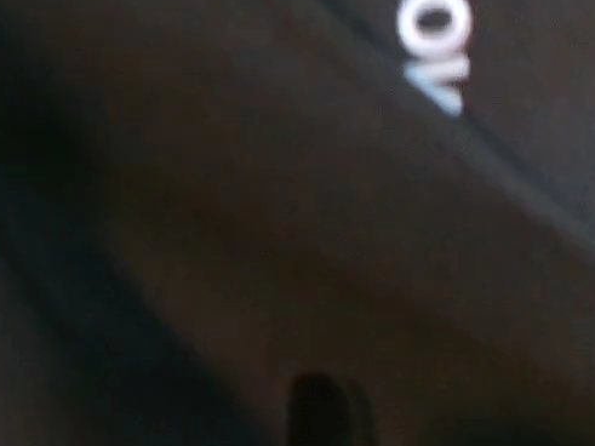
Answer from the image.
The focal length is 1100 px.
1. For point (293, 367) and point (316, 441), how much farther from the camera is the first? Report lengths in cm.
4.6 cm.
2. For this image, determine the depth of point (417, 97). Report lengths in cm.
13.4 cm.
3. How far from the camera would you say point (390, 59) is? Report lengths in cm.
13.3 cm.
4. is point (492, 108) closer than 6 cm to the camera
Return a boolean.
False
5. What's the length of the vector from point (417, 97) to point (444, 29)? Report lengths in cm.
0.9 cm.
